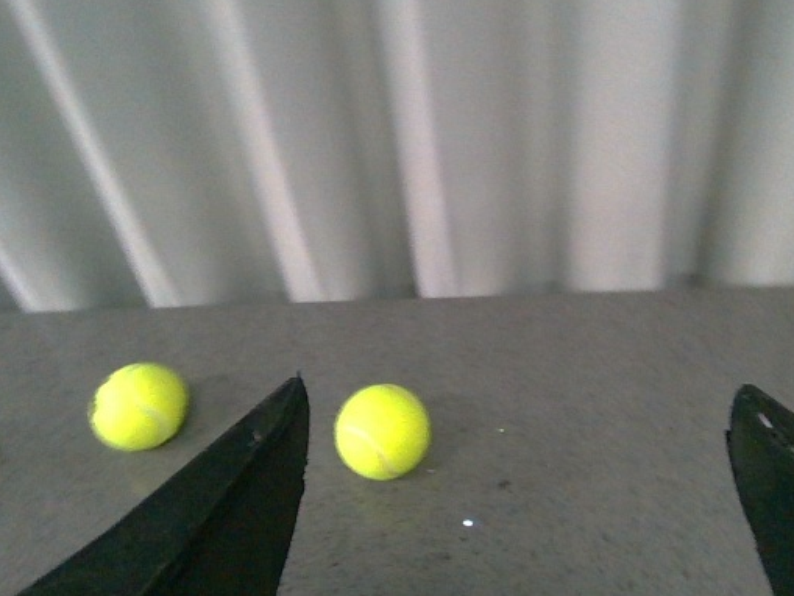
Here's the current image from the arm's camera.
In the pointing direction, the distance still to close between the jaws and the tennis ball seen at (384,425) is 9.9 inches.
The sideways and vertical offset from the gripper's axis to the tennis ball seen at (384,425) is 2.5 inches to the left and 10.1 inches down.
